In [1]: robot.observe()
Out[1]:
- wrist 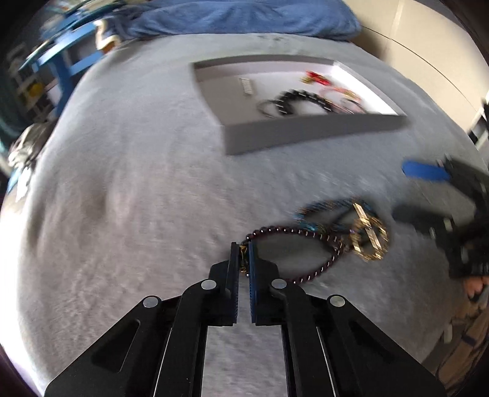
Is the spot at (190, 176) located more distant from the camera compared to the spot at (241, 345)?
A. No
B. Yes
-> B.
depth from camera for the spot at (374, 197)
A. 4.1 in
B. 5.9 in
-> B.
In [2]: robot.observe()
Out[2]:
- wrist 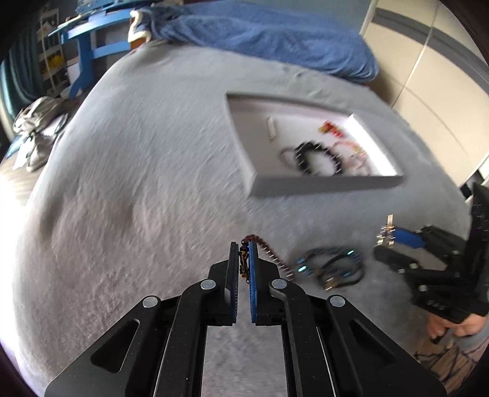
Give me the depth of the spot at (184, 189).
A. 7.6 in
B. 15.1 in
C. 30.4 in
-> A.
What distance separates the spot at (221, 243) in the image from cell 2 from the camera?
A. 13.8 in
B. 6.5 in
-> B.
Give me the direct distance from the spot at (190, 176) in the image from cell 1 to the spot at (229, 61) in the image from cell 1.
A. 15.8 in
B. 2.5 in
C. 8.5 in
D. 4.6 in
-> C.
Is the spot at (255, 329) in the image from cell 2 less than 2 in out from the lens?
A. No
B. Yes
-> A.
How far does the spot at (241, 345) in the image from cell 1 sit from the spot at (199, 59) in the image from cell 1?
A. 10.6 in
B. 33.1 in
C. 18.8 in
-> C.
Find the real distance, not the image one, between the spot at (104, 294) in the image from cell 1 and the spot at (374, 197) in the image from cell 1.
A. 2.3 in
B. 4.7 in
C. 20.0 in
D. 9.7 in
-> D.
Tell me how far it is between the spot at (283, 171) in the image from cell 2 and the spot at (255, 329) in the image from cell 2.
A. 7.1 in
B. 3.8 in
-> A.
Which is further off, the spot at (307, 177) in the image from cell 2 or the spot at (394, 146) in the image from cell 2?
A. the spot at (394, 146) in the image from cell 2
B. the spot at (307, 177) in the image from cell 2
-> A.
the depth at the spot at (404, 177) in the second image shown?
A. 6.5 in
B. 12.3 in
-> B.
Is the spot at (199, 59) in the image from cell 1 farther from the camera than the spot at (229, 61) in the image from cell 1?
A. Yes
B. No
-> A.
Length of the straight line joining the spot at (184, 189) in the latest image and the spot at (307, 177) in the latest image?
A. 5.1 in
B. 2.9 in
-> A.
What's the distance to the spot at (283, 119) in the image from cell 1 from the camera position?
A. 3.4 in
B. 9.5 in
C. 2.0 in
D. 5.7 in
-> D.
